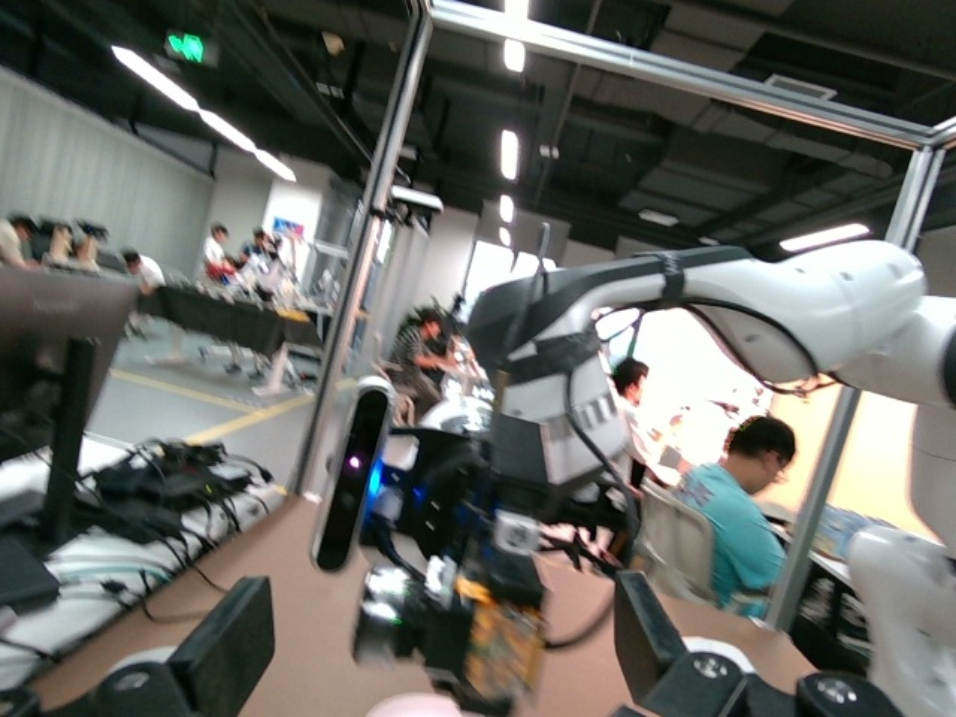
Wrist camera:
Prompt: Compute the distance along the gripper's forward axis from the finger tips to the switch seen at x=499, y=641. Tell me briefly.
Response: About 13.0 cm along the axis.

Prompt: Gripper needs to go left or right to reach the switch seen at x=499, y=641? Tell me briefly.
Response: Going by the photo, right.

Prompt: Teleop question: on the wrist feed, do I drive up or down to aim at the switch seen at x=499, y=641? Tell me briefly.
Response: Down, in its own frame.

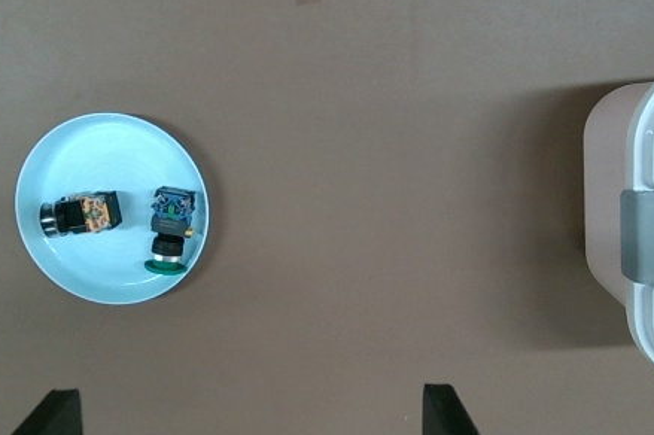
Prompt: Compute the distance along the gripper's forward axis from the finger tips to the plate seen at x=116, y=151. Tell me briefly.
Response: About 39.2 cm along the axis.

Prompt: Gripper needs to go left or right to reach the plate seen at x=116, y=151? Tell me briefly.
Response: Going by the photo, left.

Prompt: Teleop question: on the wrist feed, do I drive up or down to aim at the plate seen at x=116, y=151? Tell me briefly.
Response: Up, in its own frame.

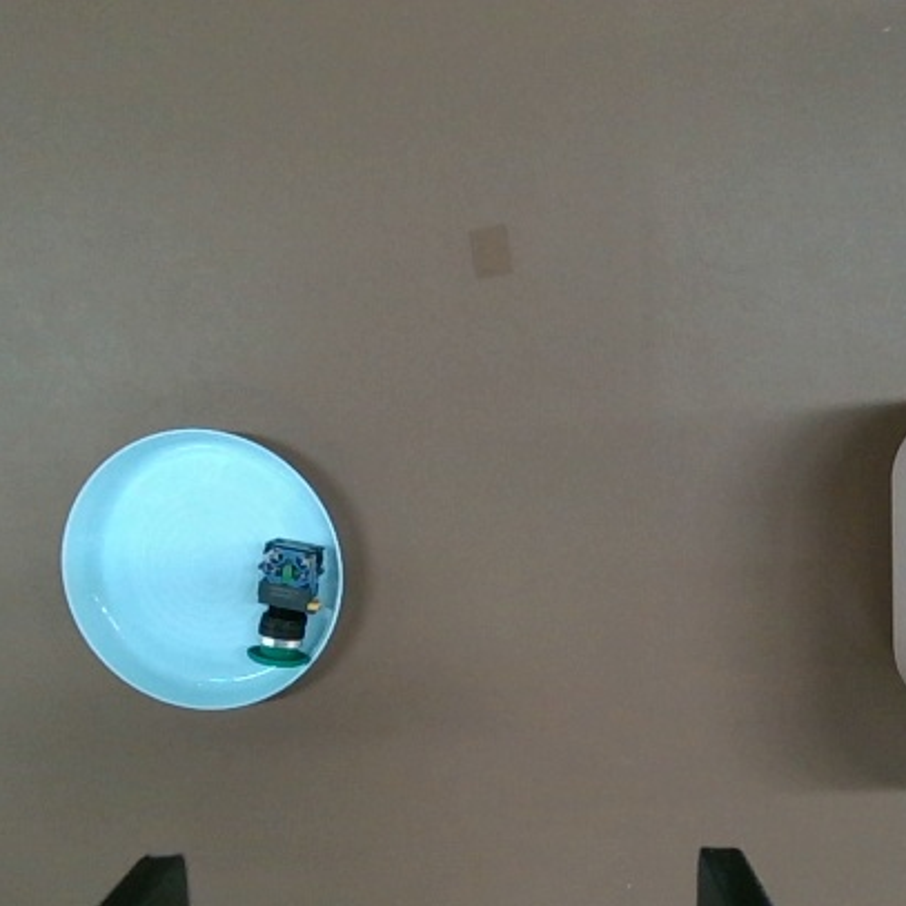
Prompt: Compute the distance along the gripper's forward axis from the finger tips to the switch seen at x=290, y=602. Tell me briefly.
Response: About 37.9 cm along the axis.

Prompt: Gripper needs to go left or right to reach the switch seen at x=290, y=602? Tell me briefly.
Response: Going by the photo, left.

